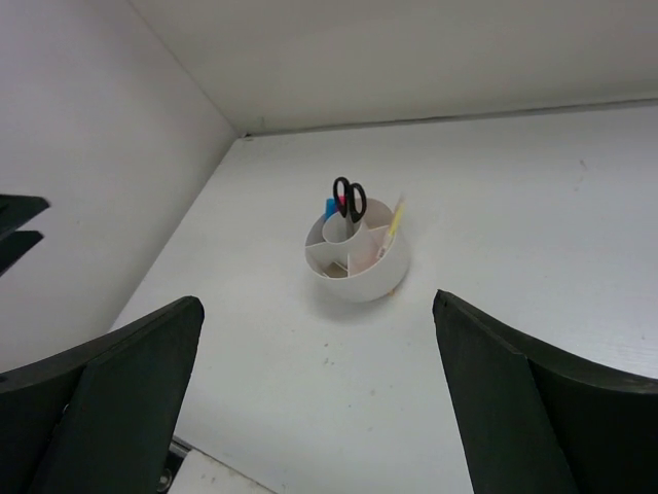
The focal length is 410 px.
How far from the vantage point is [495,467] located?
0.313 ft

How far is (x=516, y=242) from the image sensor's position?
0.584 meters

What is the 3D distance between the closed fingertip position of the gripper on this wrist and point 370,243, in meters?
0.441

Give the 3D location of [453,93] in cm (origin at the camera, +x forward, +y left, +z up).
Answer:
(76.6, -23.3, 29.7)

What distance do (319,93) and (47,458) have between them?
3.015ft

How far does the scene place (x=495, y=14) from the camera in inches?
24.41

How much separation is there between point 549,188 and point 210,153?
32.90 inches

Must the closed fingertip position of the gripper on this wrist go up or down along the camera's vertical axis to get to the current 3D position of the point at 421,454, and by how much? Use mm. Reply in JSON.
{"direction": "down", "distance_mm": 224}

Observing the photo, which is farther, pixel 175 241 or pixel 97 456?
pixel 175 241

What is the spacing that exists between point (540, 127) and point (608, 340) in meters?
0.385

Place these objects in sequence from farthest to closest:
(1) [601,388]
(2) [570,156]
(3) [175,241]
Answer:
1. (3) [175,241]
2. (2) [570,156]
3. (1) [601,388]

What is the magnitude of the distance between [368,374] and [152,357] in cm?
49.1

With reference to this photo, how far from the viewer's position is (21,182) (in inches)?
29.91

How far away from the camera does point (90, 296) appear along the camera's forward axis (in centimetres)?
87.9

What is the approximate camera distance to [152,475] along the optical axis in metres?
0.109

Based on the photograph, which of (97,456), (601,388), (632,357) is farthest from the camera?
(632,357)

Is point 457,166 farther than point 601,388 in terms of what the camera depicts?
Yes

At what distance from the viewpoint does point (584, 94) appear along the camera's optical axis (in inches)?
26.39

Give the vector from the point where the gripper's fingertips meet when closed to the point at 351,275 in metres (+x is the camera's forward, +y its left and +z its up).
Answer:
(0.412, -0.033, -0.016)

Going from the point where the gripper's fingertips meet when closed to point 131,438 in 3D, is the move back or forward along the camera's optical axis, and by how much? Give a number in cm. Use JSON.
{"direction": "back", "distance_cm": 5.2}

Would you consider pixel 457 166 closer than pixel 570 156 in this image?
No

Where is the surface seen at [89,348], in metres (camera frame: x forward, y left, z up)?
(0.094, 0.056, -0.023)

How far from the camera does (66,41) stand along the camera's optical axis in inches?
31.52

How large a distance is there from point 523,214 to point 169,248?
75.4 cm

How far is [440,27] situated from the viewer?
669 mm

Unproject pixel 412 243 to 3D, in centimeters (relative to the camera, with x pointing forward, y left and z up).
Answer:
(66.1, -13.3, 1.1)

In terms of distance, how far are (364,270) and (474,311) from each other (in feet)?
1.568
